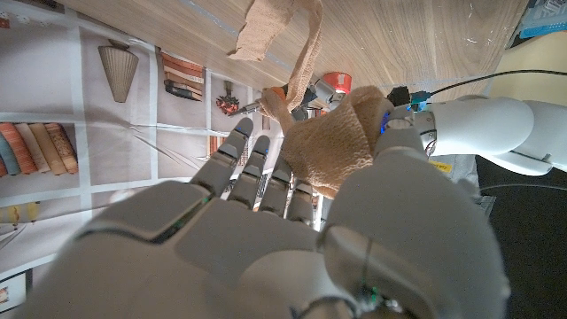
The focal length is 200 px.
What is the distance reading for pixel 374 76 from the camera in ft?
1.874

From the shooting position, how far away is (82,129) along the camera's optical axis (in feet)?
1.508

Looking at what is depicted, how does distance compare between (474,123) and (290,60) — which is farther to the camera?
(290,60)

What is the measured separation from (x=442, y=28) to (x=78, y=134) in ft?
2.551

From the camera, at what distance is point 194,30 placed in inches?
17.53

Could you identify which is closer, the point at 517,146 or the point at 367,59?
the point at 517,146

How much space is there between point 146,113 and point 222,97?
0.251 meters

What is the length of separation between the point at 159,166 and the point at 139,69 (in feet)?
0.808

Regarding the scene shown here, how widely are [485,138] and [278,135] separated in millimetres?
772

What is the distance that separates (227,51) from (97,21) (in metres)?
0.283

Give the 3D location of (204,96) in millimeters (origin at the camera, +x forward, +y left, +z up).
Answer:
(669, 281, 220)

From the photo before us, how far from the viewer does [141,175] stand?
1.820 feet

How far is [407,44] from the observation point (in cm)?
40.5

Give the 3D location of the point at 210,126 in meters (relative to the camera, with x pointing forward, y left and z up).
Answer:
(0.694, 0.270, 0.130)

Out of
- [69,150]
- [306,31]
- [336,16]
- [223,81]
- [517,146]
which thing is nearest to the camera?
[517,146]

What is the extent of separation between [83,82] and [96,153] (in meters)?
0.152

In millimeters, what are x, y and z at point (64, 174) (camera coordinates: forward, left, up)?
(436, 493, -16)

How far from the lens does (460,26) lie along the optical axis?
0.335m

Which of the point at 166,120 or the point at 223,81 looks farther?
the point at 223,81

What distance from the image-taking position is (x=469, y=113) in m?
0.259

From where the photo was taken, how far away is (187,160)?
651mm

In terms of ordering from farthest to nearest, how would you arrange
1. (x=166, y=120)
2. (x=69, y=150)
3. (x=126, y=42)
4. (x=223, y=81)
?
(x=223, y=81), (x=166, y=120), (x=126, y=42), (x=69, y=150)

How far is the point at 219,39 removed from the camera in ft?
1.545
